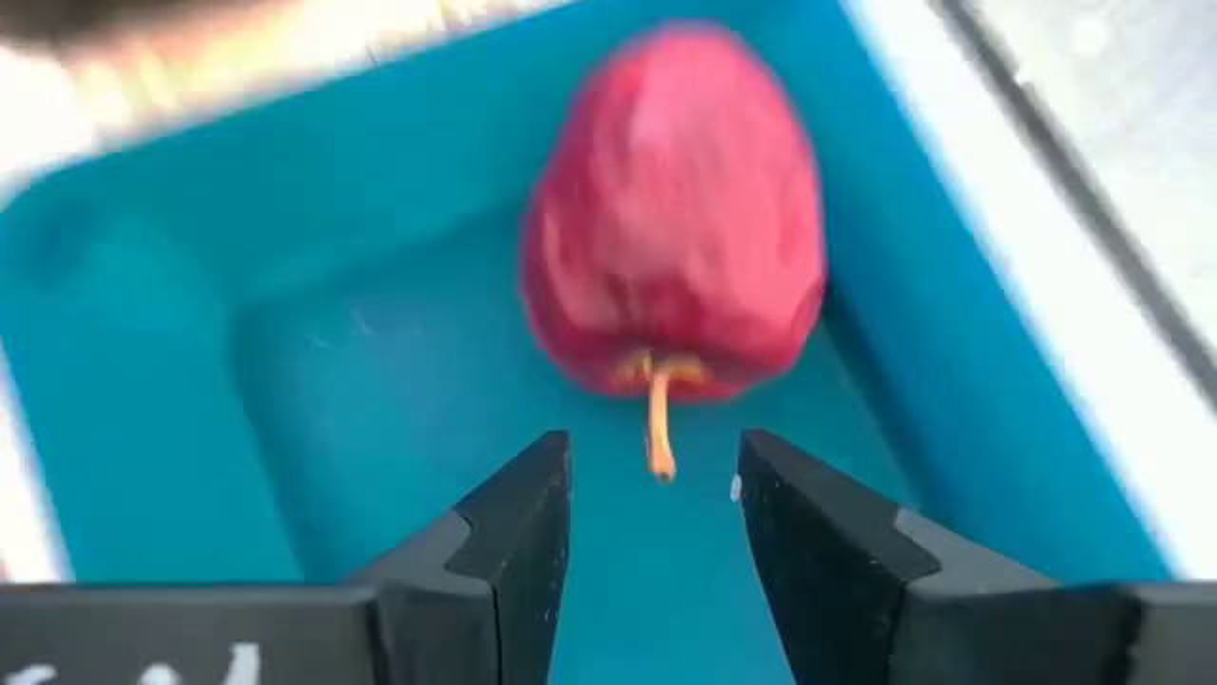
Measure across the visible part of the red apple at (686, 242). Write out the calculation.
Real size ≈ 7.8 cm
Edges: (570, 112), (794, 363)
Apparent size = sqrt((794 - 570)^2 + (363 - 112)^2) = 336 px
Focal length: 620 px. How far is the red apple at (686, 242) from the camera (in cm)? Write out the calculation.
Distance from the camera = focal length * real size / apparent size = 620 * 7.8 / 336 = 14.4 cm
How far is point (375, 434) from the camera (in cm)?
17.9
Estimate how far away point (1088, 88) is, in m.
0.226
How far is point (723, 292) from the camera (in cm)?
13.0
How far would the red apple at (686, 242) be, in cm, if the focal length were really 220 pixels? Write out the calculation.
Distance from the camera = focal length * real size / apparent size = 220 * 7.8 / 336 = 5.1 cm
